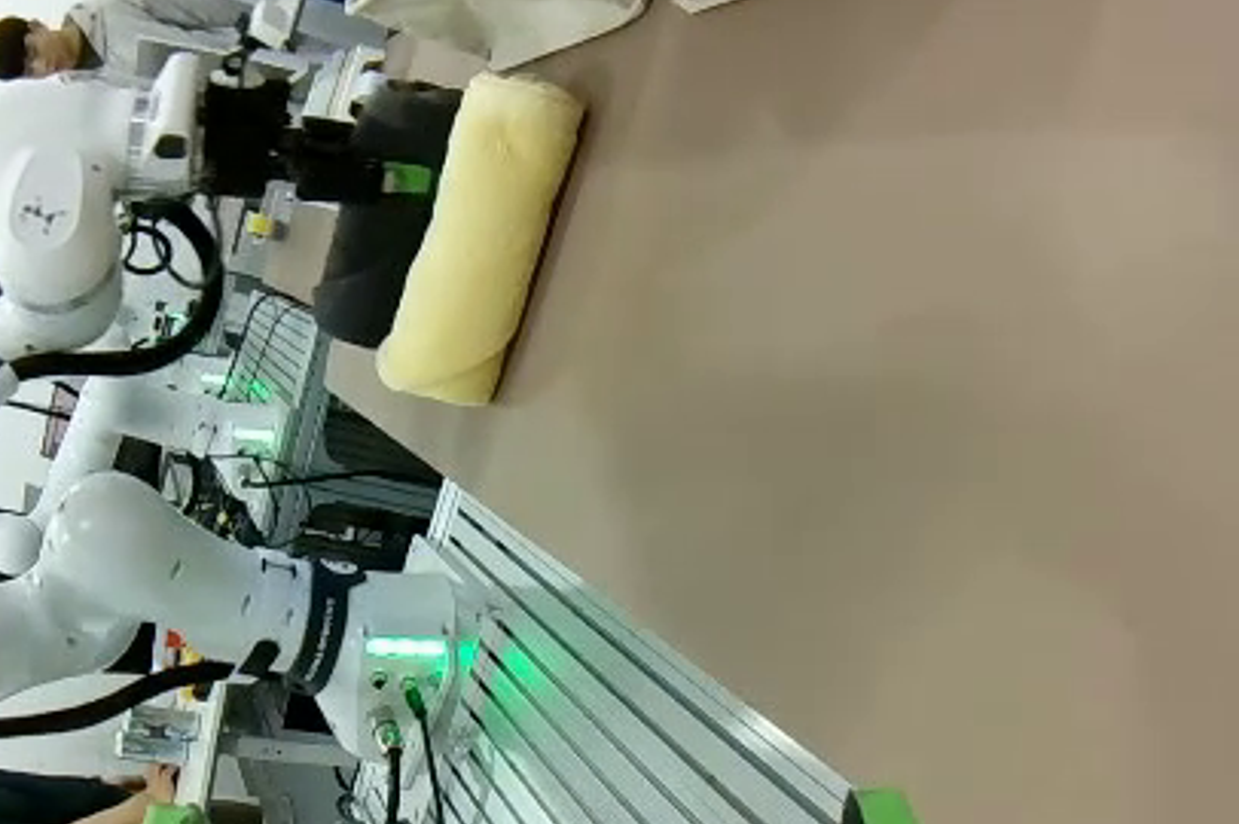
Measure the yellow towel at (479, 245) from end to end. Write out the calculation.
True span: about 20.6 cm
Edges: (430, 394), (534, 81)
Span in pixels = sqrt((534 - 430)^2 + (394 - 81)^2) = 330 px
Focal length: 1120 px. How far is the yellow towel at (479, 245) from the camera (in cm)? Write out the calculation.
Depth = focal length * true span / span in pixels = 1120 * 20.6 / 330 = 69.9 cm
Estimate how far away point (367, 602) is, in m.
1.03
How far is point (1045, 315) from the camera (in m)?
0.33
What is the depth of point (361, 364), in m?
1.02
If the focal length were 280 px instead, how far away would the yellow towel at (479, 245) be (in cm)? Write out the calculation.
Depth = focal length * true span / span in pixels = 280 * 20.6 / 330 = 17.5 cm
